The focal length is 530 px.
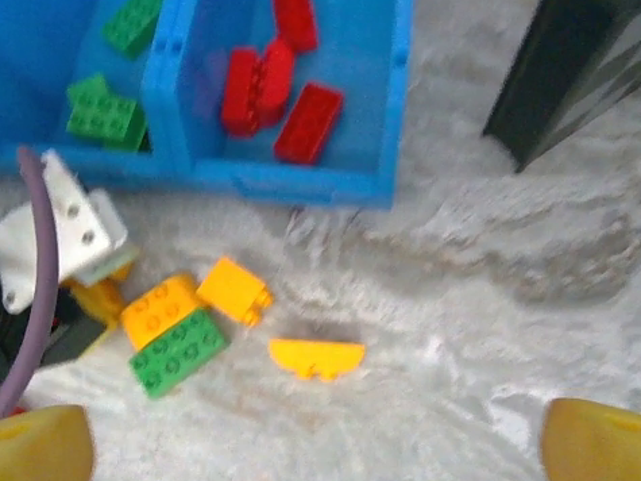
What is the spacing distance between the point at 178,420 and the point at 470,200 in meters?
0.268

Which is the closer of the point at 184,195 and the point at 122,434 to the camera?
the point at 122,434

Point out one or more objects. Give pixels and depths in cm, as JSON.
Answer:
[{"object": "black panel", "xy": [634, 26], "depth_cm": 26.1}]

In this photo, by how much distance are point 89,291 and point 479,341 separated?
10.88 inches

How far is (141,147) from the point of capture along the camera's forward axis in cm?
39.7

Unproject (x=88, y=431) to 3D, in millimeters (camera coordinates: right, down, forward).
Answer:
(-41, 34, 93)

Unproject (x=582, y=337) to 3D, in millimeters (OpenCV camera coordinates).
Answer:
(182, 67, 368)

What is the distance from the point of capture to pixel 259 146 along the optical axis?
426 millimetres

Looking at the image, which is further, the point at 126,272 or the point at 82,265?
the point at 126,272

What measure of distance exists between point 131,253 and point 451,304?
0.223 metres

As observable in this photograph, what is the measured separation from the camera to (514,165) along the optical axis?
1.339ft

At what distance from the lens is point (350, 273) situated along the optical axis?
39.4cm

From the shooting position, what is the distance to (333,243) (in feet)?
1.318

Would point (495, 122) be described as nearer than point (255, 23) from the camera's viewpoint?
Yes

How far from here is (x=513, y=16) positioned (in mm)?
447

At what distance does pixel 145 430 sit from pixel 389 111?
275 mm

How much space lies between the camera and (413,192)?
408mm

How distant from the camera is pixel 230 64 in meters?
0.413
